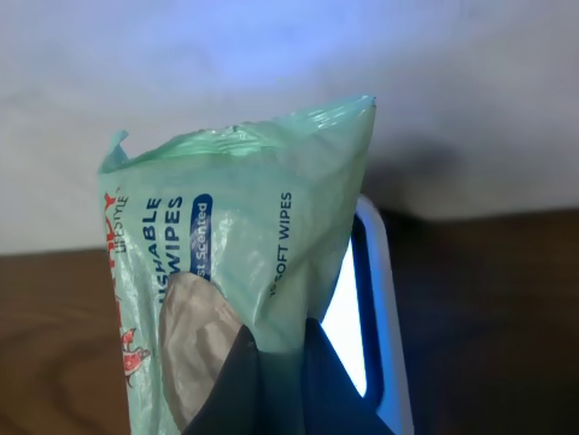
<question>Let me know the depth of the point at x=468, y=170. (Unit: millimetres)</question>
<answer>roughly 219 millimeters</answer>
<question>Depth check: is the point at x=328, y=349 in front of the point at x=550, y=30 from the camera's point of view? Return a boolean.</question>
<answer>true</answer>
<question>What's the camera depth reading for the point at x=487, y=230, in millimetres?</question>
<answer>roughly 237 millimeters</answer>
